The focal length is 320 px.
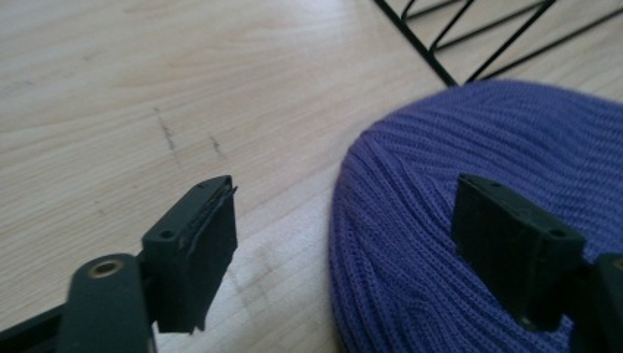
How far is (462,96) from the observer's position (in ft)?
0.59

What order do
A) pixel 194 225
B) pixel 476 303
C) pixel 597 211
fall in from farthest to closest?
pixel 597 211 > pixel 476 303 > pixel 194 225

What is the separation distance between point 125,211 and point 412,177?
142 mm

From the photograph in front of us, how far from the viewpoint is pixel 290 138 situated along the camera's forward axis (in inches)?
7.01

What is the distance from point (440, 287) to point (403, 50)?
0.478 feet

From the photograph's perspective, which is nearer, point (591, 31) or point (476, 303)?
point (476, 303)

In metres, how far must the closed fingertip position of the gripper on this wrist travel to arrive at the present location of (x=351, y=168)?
0.05

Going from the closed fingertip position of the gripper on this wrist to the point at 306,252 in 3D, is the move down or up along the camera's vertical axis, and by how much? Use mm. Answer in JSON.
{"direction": "down", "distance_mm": 29}

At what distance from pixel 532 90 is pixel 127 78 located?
0.775 ft

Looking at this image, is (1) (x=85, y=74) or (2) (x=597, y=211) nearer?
(2) (x=597, y=211)

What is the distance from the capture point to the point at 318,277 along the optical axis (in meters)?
0.15

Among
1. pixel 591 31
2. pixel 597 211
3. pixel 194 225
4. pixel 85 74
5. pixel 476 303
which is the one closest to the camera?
pixel 194 225

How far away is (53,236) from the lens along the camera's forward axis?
15.2 cm

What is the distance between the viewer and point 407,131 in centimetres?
16.9

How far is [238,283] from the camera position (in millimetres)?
148

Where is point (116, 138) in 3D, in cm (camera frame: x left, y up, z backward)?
(10.5, 2.0, -17.1)

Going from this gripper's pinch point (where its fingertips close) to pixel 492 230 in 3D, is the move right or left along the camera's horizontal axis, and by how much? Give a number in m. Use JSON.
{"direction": "right", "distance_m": 0.037}

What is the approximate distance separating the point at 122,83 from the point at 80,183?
63 mm

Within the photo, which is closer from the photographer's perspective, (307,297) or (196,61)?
(307,297)

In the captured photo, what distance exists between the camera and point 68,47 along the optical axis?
19.1 centimetres

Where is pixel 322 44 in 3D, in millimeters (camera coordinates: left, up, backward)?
(-7, 84, -203)

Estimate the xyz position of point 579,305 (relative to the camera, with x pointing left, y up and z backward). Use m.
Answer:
(-0.054, -0.026, -0.064)

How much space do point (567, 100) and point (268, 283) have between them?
0.639ft

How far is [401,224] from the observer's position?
0.15 meters

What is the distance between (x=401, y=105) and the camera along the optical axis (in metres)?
0.19

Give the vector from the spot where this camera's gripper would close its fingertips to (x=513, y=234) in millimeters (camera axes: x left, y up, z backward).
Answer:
(-37, -6, 40)

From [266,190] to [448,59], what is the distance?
0.474ft
